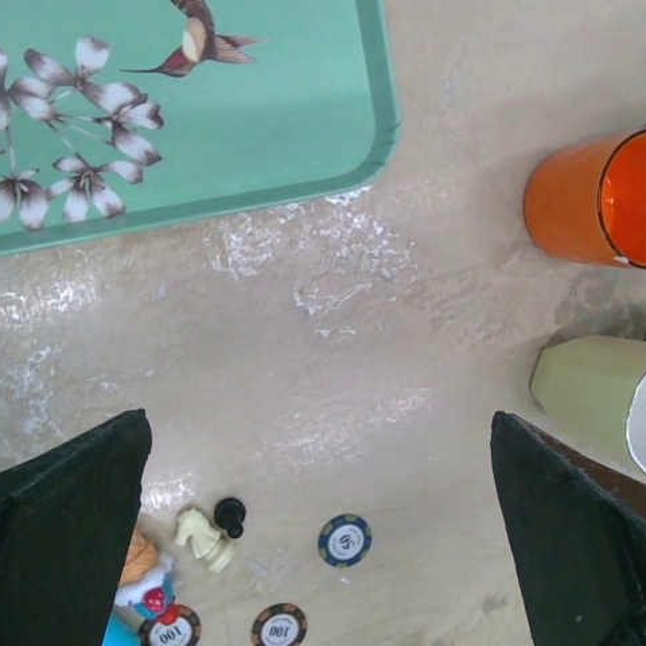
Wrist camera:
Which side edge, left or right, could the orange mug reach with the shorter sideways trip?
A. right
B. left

A

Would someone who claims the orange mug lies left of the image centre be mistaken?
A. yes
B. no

A

